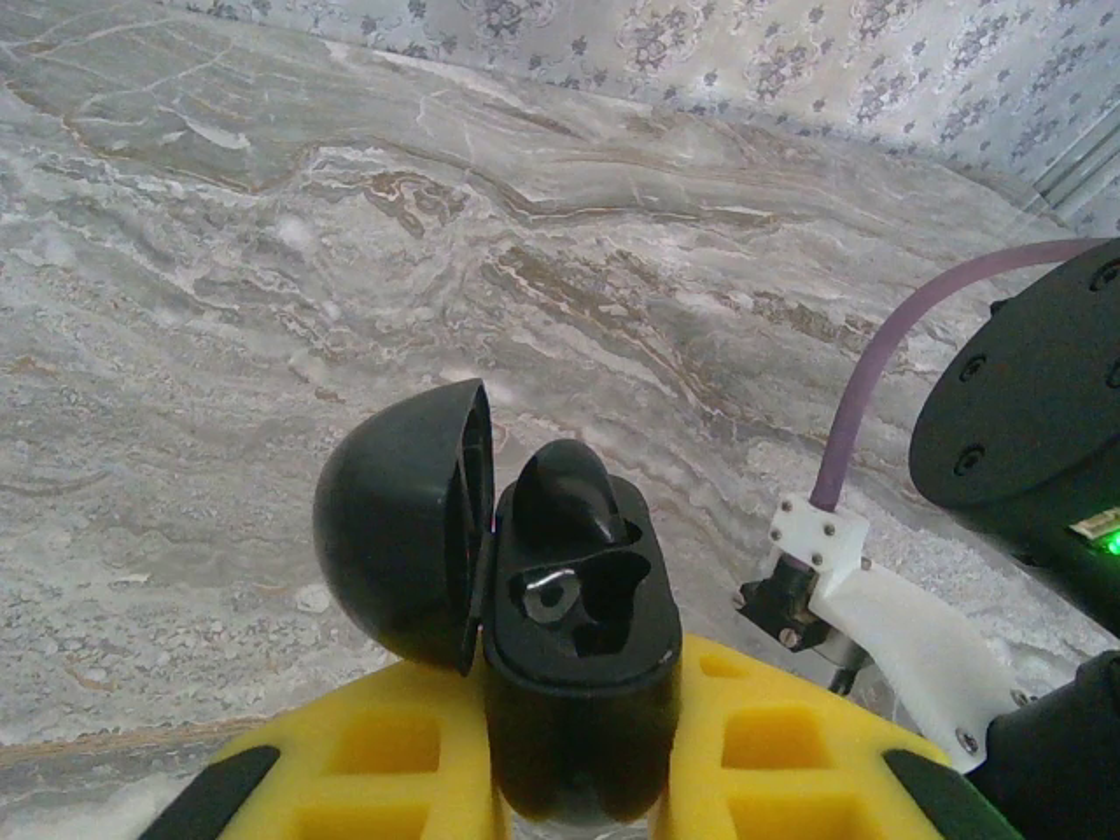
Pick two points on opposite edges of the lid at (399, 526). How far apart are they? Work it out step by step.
Actual size ≈ 2.1 cm
Edge pixels: (314, 526), (489, 526)
Apparent size = 489 − 314 = 175 px
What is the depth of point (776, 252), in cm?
45.1
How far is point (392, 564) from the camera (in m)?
0.067
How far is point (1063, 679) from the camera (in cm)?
33.3
